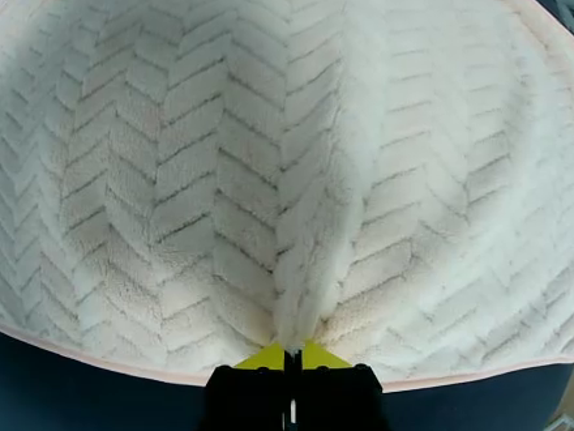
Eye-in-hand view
[request] What's the distance to the point at 432,303 from the camera position in centimetres? Round it.
[reply] approximately 11 centimeters
[request] Find the distance between the point at 85,250 and the camera. [centimetres] Round it.
[reply] approximately 11 centimeters
[request] depth of the point at 253,169
[centimetres] Round it.
[reply] approximately 11 centimeters
